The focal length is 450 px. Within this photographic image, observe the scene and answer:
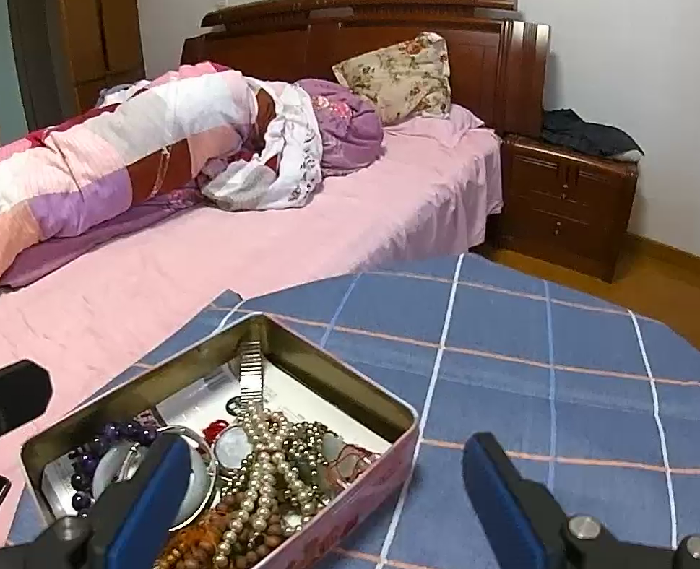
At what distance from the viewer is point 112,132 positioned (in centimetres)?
82.0

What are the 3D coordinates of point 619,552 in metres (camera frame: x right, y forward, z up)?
(0.052, 0.061, -0.048)

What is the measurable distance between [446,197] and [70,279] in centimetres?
91.9

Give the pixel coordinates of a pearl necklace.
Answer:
(262, 480)

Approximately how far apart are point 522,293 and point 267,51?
6.934 ft

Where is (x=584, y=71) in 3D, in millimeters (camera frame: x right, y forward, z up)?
(1005, 1543, 921)

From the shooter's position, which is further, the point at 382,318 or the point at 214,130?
the point at 214,130

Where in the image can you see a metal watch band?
[251,371]

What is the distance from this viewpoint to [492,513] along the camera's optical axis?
8.8cm

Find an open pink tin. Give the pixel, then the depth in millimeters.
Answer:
(327, 540), 198 millimeters

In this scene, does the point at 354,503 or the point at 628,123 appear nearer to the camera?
the point at 354,503

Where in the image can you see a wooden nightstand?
(565,204)

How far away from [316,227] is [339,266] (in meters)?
0.150

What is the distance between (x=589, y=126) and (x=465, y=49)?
58.4cm

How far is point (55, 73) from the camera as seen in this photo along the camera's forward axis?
2.220 meters

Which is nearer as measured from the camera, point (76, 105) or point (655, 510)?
point (655, 510)

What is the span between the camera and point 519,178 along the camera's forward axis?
61.49 inches

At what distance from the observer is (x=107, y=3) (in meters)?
2.258

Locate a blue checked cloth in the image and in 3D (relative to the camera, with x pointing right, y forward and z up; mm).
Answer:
(551, 407), at (146, 286, -85)

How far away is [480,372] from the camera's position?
31.9 cm

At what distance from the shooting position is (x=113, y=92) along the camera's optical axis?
4.297ft

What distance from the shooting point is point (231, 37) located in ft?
6.989
